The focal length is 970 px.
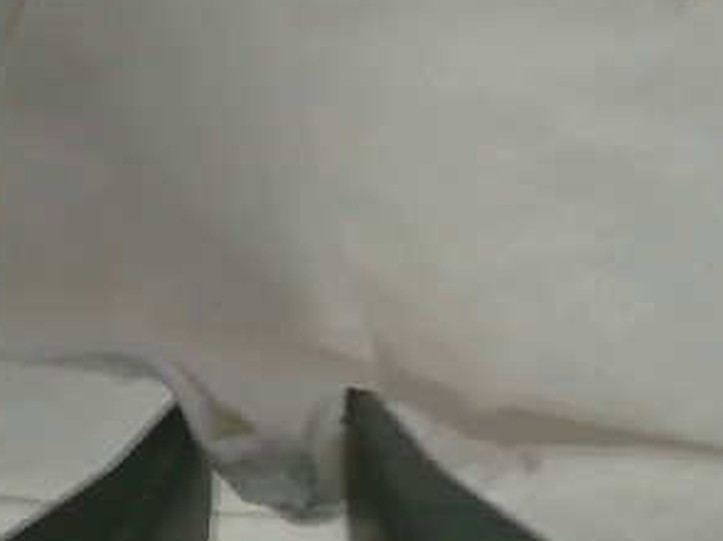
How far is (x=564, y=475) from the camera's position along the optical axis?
0.227 metres

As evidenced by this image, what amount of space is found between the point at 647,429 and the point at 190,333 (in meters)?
0.115

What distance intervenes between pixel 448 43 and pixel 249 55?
35mm

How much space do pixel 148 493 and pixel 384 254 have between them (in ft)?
0.302

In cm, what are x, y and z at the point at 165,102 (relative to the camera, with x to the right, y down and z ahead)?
(-3.2, -2.7, 15.5)

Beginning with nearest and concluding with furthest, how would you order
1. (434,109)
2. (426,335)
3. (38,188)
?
(38,188) < (434,109) < (426,335)

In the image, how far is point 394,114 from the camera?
171 mm

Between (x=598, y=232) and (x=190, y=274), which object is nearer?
(x=190, y=274)

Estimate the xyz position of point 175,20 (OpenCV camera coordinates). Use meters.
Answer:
(-0.030, -0.039, 0.150)

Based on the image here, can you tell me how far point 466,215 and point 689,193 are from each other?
49mm

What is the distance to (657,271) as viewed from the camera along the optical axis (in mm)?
208

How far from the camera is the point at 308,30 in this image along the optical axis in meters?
0.158

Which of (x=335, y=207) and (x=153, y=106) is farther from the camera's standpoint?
(x=335, y=207)

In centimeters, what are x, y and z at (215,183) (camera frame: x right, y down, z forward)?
(-2.6, -1.4, 16.3)

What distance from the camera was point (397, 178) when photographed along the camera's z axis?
177mm

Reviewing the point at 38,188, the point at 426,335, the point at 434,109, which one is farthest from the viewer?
the point at 426,335

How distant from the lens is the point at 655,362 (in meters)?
0.220

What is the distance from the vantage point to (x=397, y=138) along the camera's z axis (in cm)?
17.3

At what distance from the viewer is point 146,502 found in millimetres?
96

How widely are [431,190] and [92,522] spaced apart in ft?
0.346

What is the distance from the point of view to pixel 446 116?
17.5 cm

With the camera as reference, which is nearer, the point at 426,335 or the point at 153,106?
the point at 153,106

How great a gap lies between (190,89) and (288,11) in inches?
0.79
